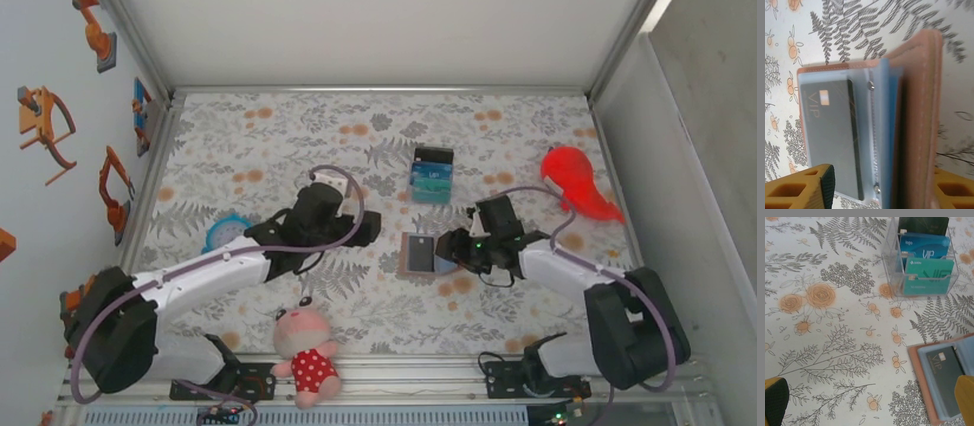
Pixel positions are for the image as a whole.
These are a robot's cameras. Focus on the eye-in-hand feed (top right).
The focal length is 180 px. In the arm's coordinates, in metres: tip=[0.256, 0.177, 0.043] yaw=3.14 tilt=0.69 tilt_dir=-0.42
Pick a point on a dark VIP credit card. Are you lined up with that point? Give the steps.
Dark VIP credit card: pixel (831, 135)
Where the gripper would land if lowered vertically: (898, 152)
Gap right in the picture ≈ -0.050 m
Gap up in the picture ≈ 0.006 m
Picture right, in the arm's axes = (cos(yaw), sin(yaw)) = (cos(3.14), sin(3.14)) = (-1.000, 0.002)
Picture up, in the arm's axes = (-sin(yaw), cos(yaw)) = (-0.002, -1.000)
Move = gap right · picture right + gap up · picture up = -0.050 · (-1.000, 0.002) + 0.006 · (-0.002, -1.000) = (0.050, -0.006) m
Goal = tip + move = (0.256, 0.177) + (0.050, -0.006) = (0.306, 0.171) m
Length of the move = √(0.050² + (-0.006)²) = 0.050 m
Lined up (within 0.02 m)? 0.050 ≥ 0.02, so no
